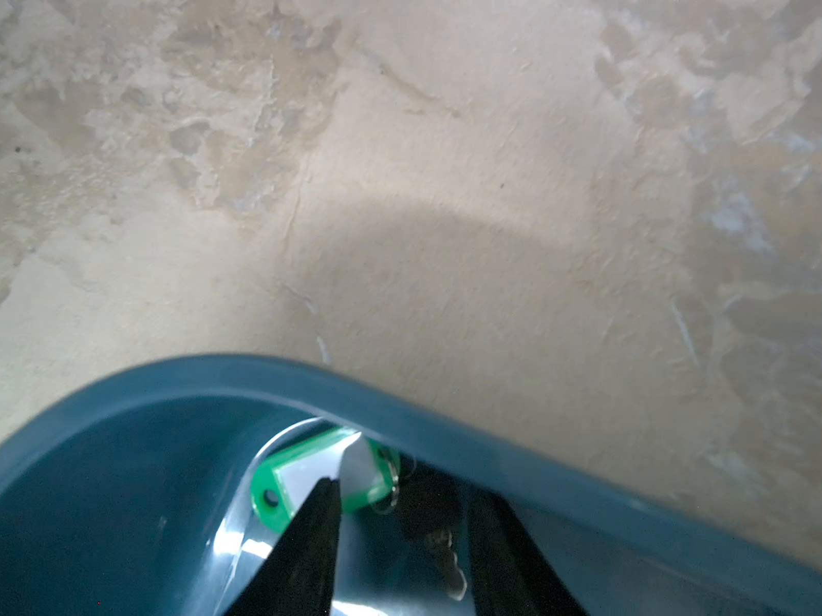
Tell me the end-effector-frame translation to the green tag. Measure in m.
left 0.035 meters, then up 0.000 meters, then forward 0.008 meters
